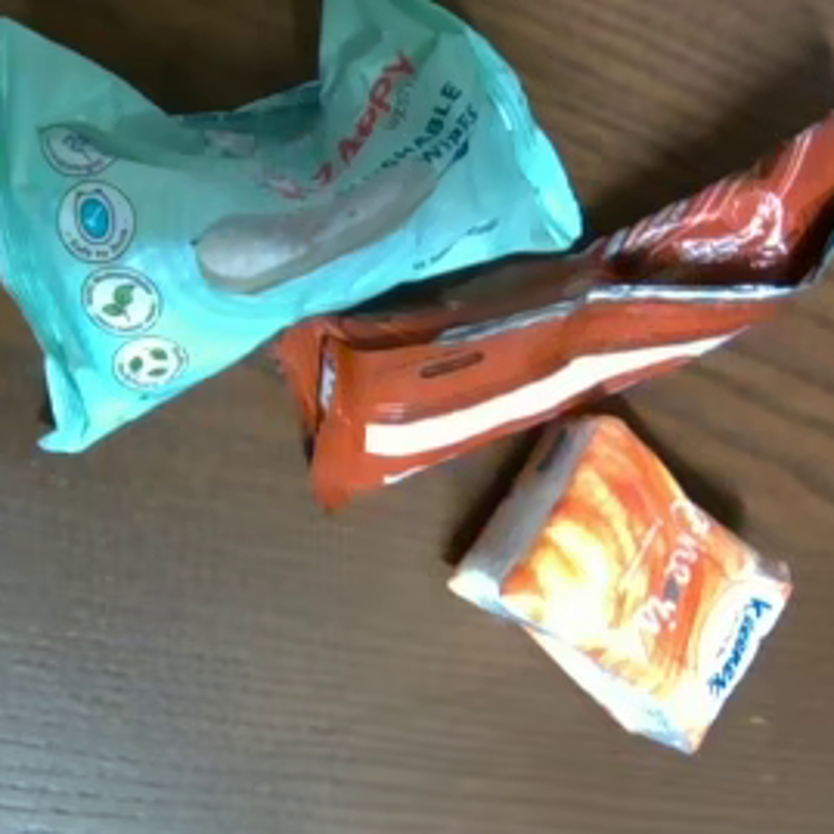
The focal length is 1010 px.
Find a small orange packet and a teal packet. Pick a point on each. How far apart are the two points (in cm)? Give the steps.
Small orange packet: at (630, 578), depth ≈ 22.6 cm
Teal packet: at (261, 196), depth ≈ 18.7 cm
Offset in the image plane ≈ 10.8 cm
Depth offset = 22.6 - 18.7 = 3.9 cm
Total distance = sqrt(offset in the image plane^2 + depth offset^2) = sqrt(10.8^2 + 3.9^2) = 11.5 cm
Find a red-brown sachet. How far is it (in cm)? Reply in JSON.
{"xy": [568, 336], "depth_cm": 21.9}
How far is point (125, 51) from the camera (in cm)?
21.2
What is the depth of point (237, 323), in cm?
18.9
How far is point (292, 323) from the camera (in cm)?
19.8
